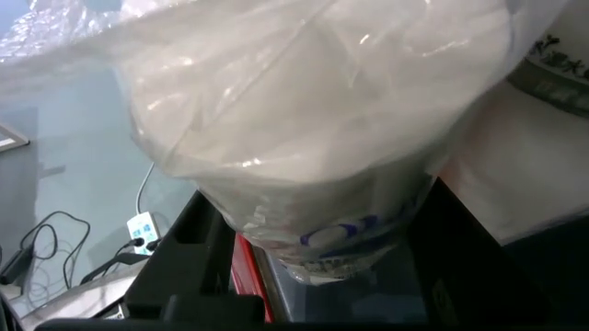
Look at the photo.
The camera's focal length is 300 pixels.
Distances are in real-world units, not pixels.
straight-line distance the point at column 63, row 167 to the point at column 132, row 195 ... 14.1 inches.
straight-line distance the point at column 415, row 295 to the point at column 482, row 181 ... 3.6 inches.
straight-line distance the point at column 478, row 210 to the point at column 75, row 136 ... 61.6 inches.
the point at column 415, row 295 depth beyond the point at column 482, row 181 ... 2.2 inches.
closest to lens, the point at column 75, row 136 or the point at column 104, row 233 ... The point at column 104, row 233.
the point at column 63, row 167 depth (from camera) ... 49.1 inches.
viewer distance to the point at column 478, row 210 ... 5.4 inches.
